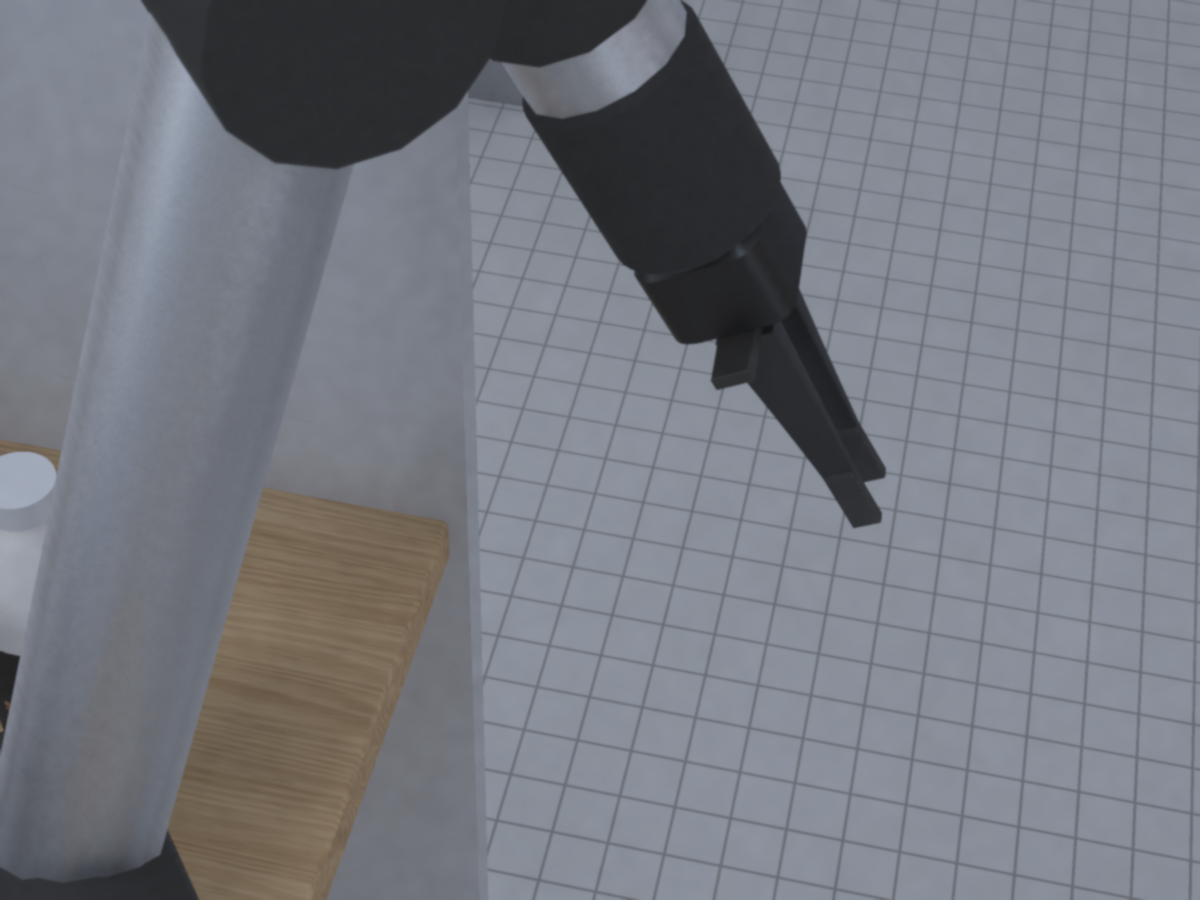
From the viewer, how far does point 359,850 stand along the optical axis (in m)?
1.235

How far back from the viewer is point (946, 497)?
2.082 meters

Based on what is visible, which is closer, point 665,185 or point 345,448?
point 665,185

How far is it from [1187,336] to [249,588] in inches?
60.97

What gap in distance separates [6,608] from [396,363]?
0.714 feet

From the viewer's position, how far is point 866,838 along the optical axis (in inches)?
70.69

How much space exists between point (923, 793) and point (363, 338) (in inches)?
41.76

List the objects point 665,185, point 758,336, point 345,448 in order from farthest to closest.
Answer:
1. point 345,448
2. point 758,336
3. point 665,185

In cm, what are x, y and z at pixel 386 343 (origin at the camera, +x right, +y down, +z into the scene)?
(-9.7, -4.8, 91.5)

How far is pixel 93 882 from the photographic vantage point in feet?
2.234

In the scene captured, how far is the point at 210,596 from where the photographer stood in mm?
617

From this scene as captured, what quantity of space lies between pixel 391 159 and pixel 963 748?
1179 mm

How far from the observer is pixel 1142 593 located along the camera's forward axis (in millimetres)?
2000

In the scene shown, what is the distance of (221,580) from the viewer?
2.024 feet

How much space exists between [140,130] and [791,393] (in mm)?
304

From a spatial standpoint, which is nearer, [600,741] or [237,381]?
[237,381]

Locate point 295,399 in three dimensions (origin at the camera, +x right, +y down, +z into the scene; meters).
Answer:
(-0.144, -0.024, 0.956)

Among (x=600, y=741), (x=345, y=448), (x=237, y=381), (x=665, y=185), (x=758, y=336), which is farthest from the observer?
(x=600, y=741)

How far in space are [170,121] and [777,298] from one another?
0.859ft

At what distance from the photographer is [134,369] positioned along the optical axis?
1.826 feet

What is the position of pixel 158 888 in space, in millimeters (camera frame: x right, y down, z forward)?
(-151, 150, 690)

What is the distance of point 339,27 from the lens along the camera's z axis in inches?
18.94

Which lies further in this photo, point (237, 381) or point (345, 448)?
point (345, 448)
